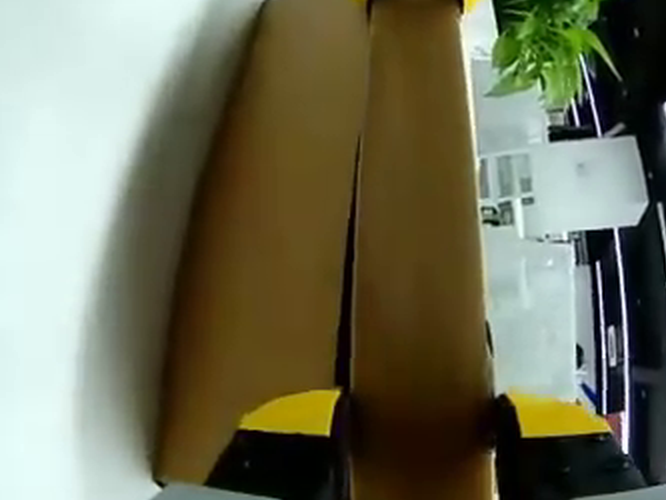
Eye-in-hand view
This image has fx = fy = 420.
**Check the photo: how much farther is the surface at (637, 189) than the surface at (315, 351) (cm)? Number only.**
446.3

**Check the photo: how much farther is the surface at (569, 393) than the surface at (163, 9) (cm)? Number only.**
78.2

**Check the photo: how much farther is the surface at (167, 281) than the surface at (287, 377) (cm)? Number only.**
4.3

**what is distance of the surface at (417, 35) to the camera
Measure in cm. Number only.**
16.1

**Based on this photo, what's the distance between the surface at (637, 189) and the surface at (167, 281) (cm)? Number only.**
612.0

**Please give distance of the surface at (163, 9) from the surface at (569, 393). Measure in cm. Number only.**
117.3

**how far is it the surface at (417, 35) to the surface at (315, 351)
Measure in cm. Number only.**
13.4

